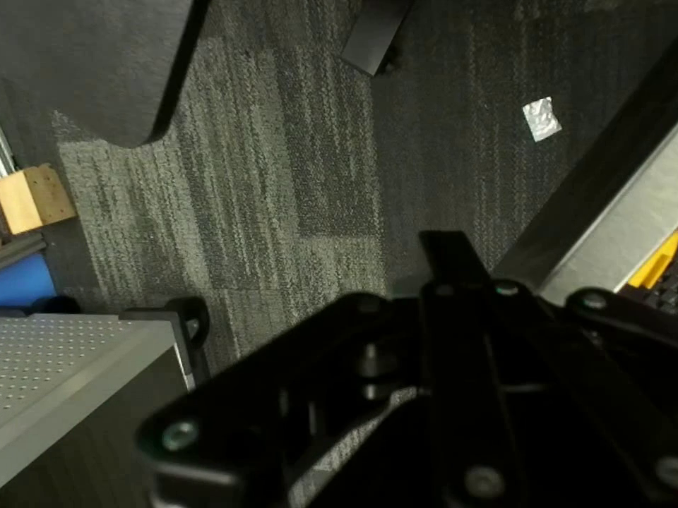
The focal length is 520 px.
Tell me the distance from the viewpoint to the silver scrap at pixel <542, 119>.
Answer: 33 in.
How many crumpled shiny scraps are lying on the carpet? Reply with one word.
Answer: One
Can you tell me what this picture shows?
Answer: A black gripper is held above a grey patterned carpet with a small shiny scrap on it, surrounded by parts of dark furniture, metal equipment and a wooden block.
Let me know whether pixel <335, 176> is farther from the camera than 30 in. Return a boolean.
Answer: True
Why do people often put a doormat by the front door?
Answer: It lets people wipe dirt and water off their shoes before they come inside.
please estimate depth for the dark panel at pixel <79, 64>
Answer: 10 in.
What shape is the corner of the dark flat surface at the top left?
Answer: The corner is rounded.
